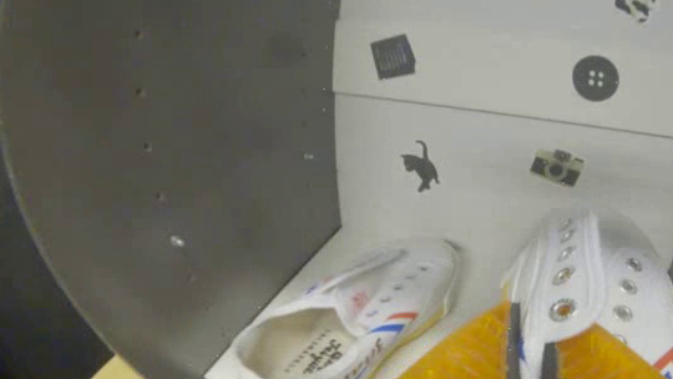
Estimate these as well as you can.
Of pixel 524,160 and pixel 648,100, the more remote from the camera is pixel 524,160.
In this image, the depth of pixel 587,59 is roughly 0.267 m.
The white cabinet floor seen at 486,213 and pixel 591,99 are 0.164 m apart.
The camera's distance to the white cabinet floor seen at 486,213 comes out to 0.376 m.
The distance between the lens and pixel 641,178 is 0.284 m.
